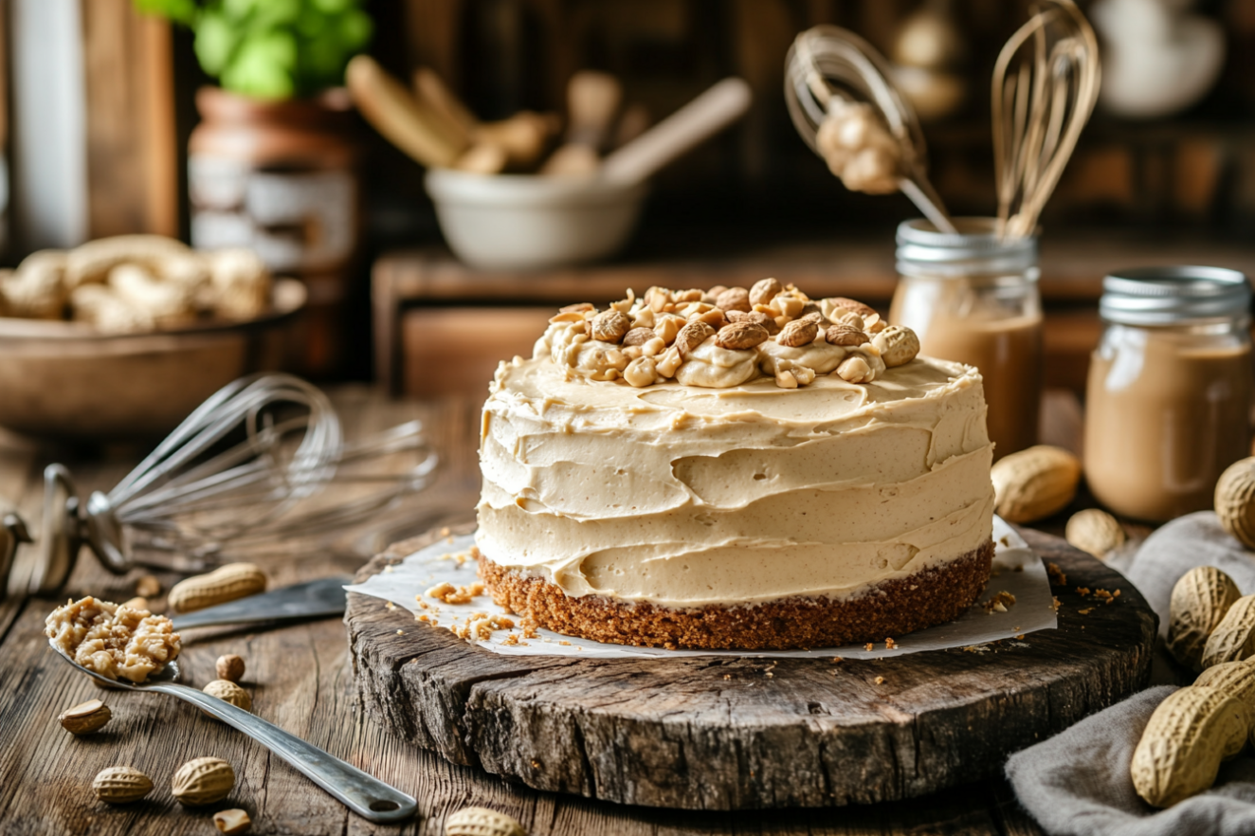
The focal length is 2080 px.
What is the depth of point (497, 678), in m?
0.61
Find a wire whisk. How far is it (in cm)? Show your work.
Pixel: (232, 483)
Edge pixels: (41, 536), (421, 434)
Apparent size = sqrt((421 - 41)^2 + (536 - 434)^2) = 393 px
Real size ≈ 15.9 cm
Depth = focal length * real size / apparent size = 2080 * 15.9 / 393 = 84.2 cm
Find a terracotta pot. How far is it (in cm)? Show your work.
Pixel: (282, 197)
Edge pixels: (243, 97), (340, 363)
Apparent size = sqrt((340 - 243)^2 + (363 - 97)^2) = 283 px
Real size ≈ 15.4 cm
Depth = focal length * real size / apparent size = 2080 * 15.4 / 283 = 113.2 cm
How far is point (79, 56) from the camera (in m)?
1.14
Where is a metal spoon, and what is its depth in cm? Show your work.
Pixel: (282, 746)
Edge pixels: (49, 643), (413, 813)
Apparent size = sqrt((413 - 49)^2 + (813 - 643)^2) = 402 px
Real size ≈ 11.6 cm
Depth = focal length * real size / apparent size = 2080 * 11.6 / 402 = 60.0 cm
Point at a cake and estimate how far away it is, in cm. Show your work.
Pixel: (732, 475)
Edge pixels: (483, 467), (991, 486)
Apparent size = sqrt((991 - 483)^2 + (486 - 467)^2) = 508 px
Real size ≈ 15.6 cm
Depth = focal length * real size / apparent size = 2080 * 15.6 / 508 = 63.9 cm
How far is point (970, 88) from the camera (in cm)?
127.7
